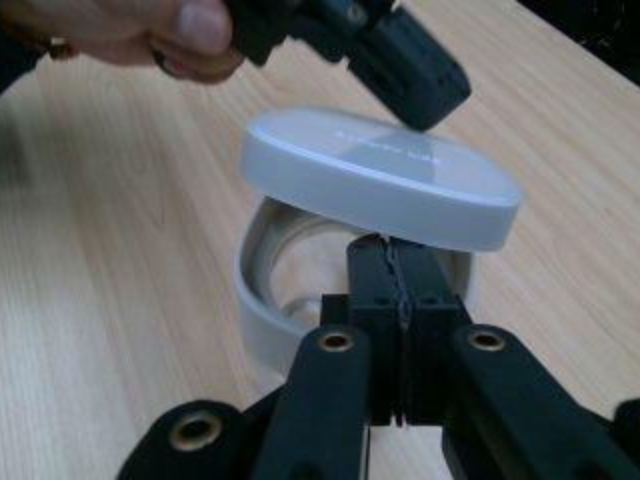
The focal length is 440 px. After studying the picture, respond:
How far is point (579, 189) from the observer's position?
320mm

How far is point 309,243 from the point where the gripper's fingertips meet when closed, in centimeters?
15.9

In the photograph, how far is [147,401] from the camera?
207 mm

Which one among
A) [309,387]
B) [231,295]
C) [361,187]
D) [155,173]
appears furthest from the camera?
[155,173]

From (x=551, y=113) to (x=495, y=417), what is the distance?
397 mm

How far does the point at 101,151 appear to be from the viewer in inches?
11.89

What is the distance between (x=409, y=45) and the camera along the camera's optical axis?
0.493 ft

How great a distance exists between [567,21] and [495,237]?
1829 mm

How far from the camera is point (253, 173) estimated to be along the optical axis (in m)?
0.105

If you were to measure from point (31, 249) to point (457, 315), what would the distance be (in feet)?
0.834

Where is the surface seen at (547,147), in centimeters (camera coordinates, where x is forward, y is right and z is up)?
(34.8, 18.9, 7.7)

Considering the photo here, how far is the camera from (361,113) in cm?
35.3

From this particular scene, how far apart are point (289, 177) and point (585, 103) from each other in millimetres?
410

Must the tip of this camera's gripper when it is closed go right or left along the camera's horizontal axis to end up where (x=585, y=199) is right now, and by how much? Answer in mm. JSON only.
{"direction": "right", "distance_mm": 184}

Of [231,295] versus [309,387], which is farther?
[231,295]

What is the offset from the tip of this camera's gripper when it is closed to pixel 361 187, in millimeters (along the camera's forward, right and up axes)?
(-19, -8, 18)

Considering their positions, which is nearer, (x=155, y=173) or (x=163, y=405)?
(x=163, y=405)

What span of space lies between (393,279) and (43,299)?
0.215 m

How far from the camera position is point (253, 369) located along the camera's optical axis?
22.0 centimetres

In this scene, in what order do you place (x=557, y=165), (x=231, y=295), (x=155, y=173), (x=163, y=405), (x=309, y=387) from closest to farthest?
(x=309, y=387) → (x=163, y=405) → (x=231, y=295) → (x=155, y=173) → (x=557, y=165)

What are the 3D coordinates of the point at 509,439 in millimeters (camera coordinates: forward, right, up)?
(51, 23, -24)

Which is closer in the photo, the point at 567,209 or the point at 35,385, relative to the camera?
the point at 35,385

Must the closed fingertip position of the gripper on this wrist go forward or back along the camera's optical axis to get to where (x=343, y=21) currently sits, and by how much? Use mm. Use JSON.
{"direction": "forward", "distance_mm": 36}

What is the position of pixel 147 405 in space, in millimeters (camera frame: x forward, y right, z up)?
(206, -79, -76)

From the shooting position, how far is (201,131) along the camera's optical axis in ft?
1.063

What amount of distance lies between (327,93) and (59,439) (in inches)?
11.64

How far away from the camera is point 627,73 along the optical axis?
5.659ft
